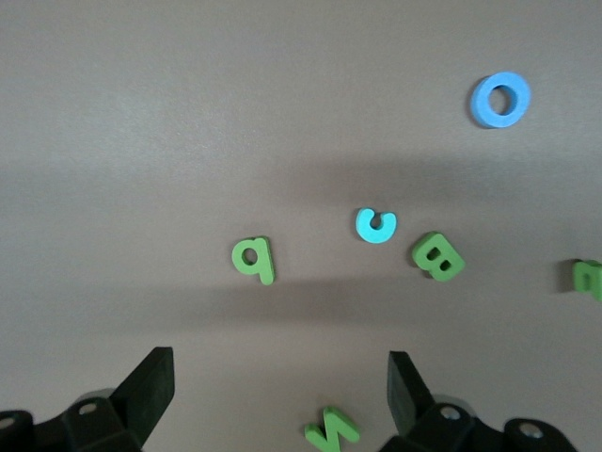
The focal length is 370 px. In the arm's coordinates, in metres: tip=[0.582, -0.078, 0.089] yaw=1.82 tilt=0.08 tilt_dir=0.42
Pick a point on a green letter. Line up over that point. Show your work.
Green letter: pixel (261, 267)
Where the gripper would land: (287, 298)
Error right in the image: about -0.016 m
Error up in the image: about 0.025 m
Image right, in the arm's axes = (cos(yaw), sin(yaw)) = (cos(1.82), sin(1.82)) = (-0.247, 0.969)
Image up, in the arm's axes = (-sin(yaw), cos(yaw)) = (-0.969, -0.247)
Move = error right * image right + error up * image up = -0.016 * (-0.247, 0.969) + 0.025 * (-0.969, -0.247) = (-0.020, -0.022) m
Goal = tip + move = (0.582, -0.078) + (-0.020, -0.022) = (0.562, -0.100) m
Distance to move = sqrt((-0.020)^2 + (-0.022)^2) = 0.030 m
Lined up already (within 0.02 m)? 0.030 >= 0.02, so no
